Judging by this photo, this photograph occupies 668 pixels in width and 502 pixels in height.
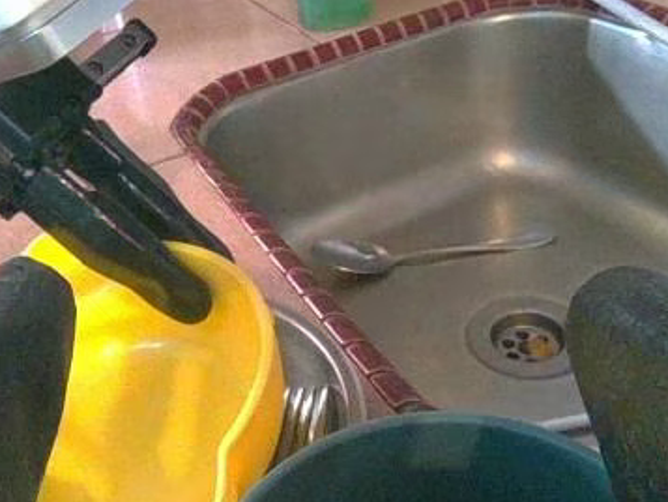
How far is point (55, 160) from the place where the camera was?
232 millimetres

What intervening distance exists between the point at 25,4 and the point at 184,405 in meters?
0.15

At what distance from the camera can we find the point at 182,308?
25.8 cm

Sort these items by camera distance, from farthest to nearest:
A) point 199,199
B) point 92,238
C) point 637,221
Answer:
point 637,221 > point 199,199 > point 92,238

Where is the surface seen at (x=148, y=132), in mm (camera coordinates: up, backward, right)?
(80, -504, -126)

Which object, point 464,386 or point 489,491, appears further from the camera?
point 464,386

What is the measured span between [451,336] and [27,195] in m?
0.37

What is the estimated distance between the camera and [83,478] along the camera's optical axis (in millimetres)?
252

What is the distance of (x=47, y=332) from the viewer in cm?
8.6

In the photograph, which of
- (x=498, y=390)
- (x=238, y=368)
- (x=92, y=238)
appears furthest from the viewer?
(x=498, y=390)

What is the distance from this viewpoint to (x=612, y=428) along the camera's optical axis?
91 mm

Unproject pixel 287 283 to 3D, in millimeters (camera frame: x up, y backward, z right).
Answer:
(-15, -349, -22)

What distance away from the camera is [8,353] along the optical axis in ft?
0.24

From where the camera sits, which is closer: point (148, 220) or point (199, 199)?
point (148, 220)

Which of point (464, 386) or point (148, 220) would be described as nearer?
point (148, 220)

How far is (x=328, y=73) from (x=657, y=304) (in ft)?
1.67

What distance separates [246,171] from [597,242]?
0.27 m

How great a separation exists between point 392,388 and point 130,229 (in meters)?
0.12

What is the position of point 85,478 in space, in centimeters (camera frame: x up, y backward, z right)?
(-7.8, -25.2, -8.5)

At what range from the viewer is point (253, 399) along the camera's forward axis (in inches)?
8.50

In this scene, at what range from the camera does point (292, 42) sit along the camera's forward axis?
0.60 m

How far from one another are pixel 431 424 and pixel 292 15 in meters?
0.55

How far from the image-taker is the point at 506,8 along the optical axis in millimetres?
610
